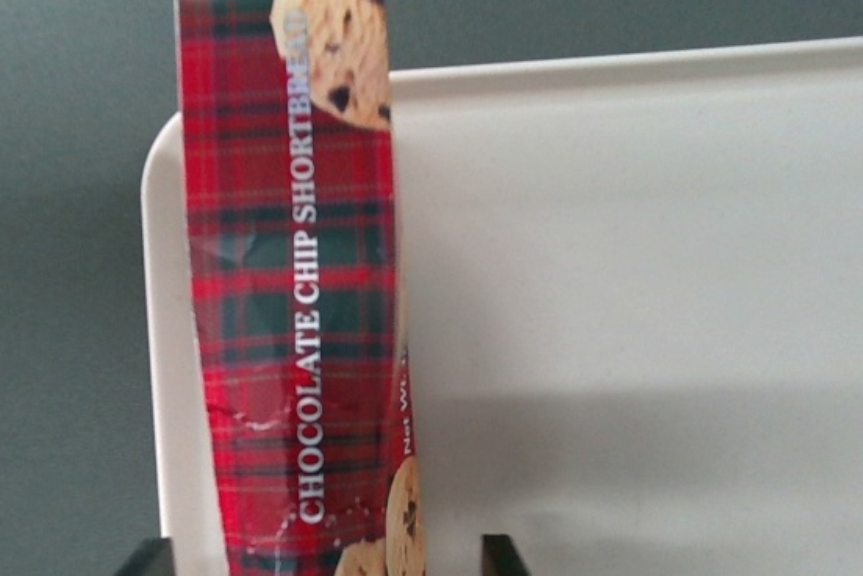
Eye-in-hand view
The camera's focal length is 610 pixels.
Query: How far would the fingers have to move in a straight line to touch the cream tray at column 644, row 280 (millimetres)?
Result: The gap is 127 mm.
Query: Is the gap between the fingertips and the plaid box at column 293, row 359 smaller than 30 mm?
Result: no
